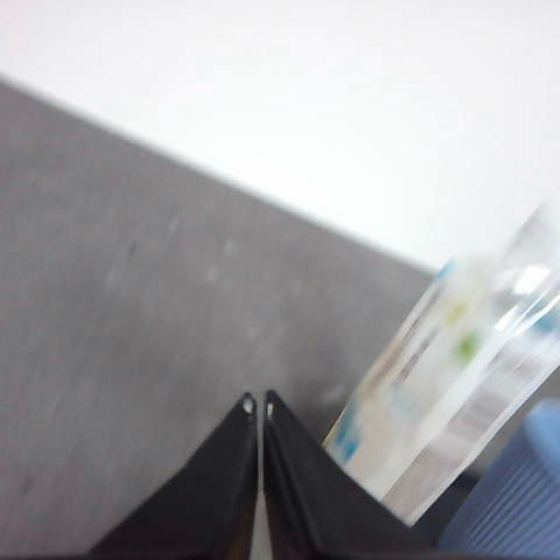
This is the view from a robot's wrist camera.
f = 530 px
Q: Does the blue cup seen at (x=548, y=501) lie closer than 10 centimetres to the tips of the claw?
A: No
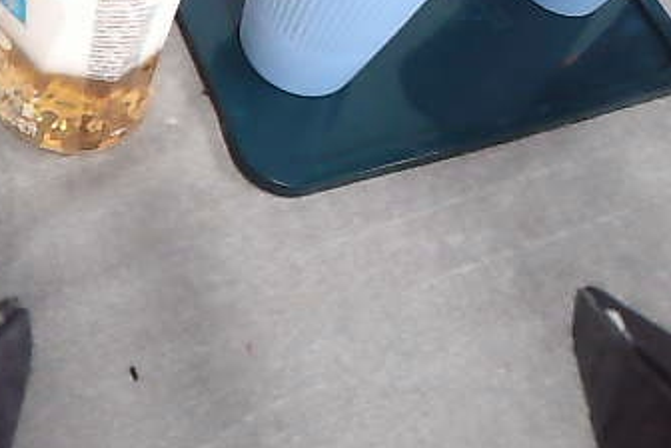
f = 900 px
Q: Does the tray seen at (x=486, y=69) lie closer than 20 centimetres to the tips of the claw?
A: No
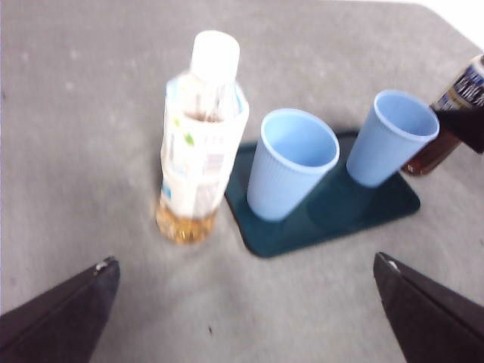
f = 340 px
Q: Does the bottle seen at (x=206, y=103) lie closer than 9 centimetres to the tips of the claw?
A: No
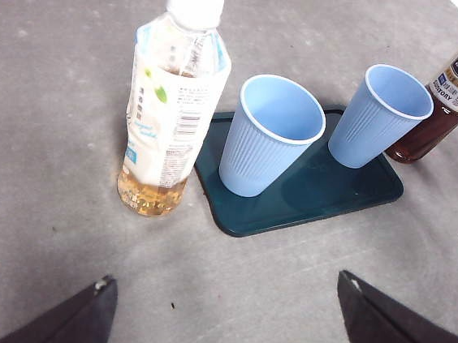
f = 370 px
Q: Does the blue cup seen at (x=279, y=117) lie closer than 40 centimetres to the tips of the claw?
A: Yes
